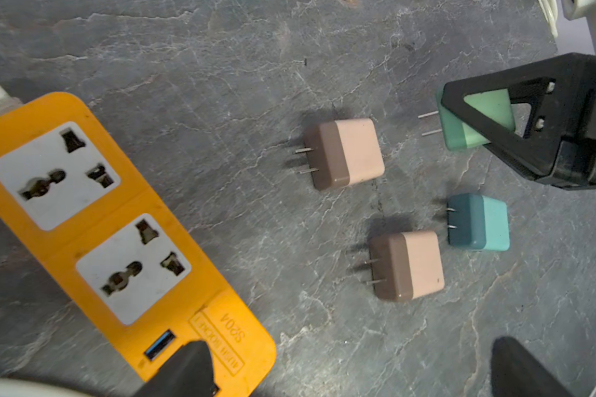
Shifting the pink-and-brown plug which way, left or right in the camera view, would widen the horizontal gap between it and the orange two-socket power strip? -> right
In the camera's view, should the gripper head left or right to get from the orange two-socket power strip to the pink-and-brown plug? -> right
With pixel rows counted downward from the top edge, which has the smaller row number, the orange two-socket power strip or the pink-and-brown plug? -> the pink-and-brown plug
